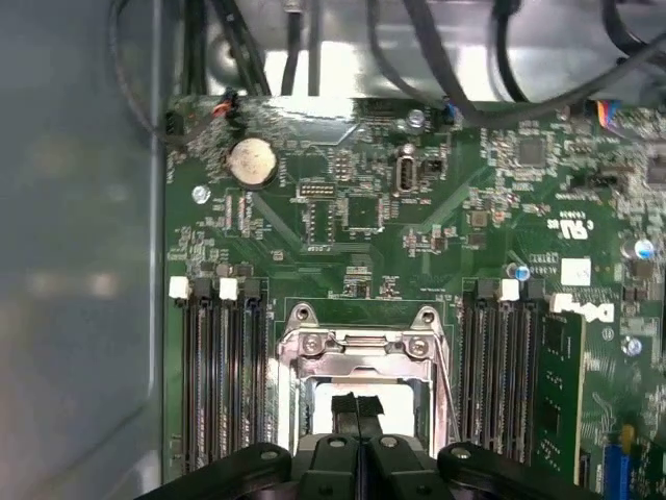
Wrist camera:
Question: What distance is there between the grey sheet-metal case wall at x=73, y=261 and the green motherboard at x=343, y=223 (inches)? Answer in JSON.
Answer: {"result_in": 4}

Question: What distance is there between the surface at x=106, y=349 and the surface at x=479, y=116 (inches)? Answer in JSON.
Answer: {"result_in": 7}

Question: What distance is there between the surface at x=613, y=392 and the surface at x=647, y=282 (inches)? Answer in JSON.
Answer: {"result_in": 2}

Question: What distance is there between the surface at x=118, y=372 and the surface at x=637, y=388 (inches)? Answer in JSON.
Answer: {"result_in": 9}

